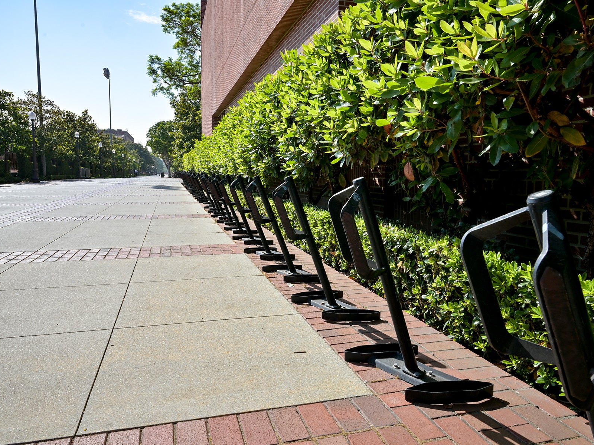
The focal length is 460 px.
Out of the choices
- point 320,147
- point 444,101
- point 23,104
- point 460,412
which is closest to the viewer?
point 460,412

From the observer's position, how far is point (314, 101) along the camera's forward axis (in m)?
5.15

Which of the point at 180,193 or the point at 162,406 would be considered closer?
the point at 162,406

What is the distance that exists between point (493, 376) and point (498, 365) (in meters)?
0.36

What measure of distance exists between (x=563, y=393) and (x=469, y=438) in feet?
2.61

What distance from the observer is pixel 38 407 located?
2.41 m

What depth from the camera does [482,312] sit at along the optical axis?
1.53 metres

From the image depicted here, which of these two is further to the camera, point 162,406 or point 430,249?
point 430,249

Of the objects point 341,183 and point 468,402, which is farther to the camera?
point 341,183

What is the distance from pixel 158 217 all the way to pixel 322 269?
899cm

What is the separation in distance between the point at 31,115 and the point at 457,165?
42.8m

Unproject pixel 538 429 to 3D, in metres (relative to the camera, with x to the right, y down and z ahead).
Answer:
(1.15, 0.98, 2.21)

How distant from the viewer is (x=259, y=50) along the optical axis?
1346 cm

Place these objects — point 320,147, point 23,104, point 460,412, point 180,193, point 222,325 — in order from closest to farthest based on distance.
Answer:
point 460,412 < point 222,325 < point 320,147 < point 180,193 < point 23,104

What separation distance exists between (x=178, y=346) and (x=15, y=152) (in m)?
46.9

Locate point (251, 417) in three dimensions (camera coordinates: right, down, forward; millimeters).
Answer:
(-230, 983, 2336)

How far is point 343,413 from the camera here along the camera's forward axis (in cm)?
238

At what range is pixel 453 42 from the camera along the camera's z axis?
3.10 meters

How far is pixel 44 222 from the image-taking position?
10601 mm

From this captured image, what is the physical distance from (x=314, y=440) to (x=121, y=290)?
10.6 ft

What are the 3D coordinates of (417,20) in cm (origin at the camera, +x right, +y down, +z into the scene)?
(101, -170, 389)

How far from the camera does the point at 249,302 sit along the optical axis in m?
4.35

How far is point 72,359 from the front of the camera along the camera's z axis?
302 cm
